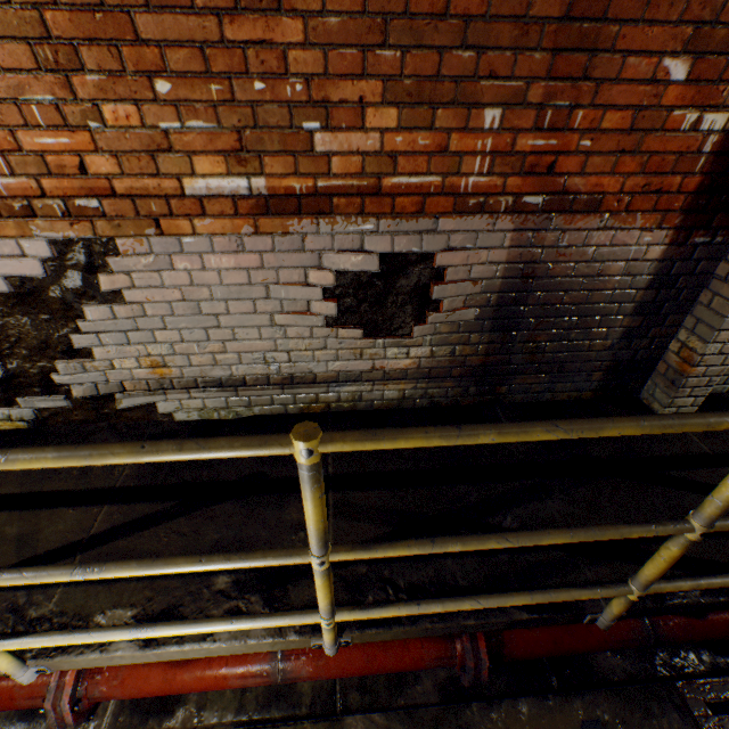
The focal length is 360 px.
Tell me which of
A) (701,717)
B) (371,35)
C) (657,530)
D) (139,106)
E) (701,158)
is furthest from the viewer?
(701,717)

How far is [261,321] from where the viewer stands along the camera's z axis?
220cm

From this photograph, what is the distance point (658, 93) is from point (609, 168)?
31cm

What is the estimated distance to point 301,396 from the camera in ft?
8.47

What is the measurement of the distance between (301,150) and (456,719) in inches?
123

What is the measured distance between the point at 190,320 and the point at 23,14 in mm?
1327

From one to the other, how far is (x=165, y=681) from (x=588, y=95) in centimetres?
340

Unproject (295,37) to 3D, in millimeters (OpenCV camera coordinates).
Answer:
(-267, -1267, 1410)

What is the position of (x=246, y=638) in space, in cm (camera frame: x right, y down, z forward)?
(-50, 116, 155)

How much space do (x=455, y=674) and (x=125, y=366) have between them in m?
2.74

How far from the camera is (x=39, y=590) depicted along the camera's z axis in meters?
1.69

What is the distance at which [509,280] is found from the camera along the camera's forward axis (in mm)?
2168

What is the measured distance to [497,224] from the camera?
1960 millimetres

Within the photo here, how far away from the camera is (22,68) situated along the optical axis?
1.41 metres

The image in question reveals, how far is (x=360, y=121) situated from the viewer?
1.61 meters

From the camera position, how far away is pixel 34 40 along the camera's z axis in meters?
1.36

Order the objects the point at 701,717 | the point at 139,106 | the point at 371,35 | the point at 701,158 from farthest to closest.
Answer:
the point at 701,717
the point at 701,158
the point at 139,106
the point at 371,35

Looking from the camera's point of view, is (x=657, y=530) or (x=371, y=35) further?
(x=371, y=35)

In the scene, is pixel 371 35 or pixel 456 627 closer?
pixel 371 35

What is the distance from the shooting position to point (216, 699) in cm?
204

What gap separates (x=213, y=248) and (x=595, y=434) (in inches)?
73.7

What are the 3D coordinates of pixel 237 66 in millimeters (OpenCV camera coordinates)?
(-507, -1190, 1456)

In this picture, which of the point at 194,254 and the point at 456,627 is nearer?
the point at 456,627
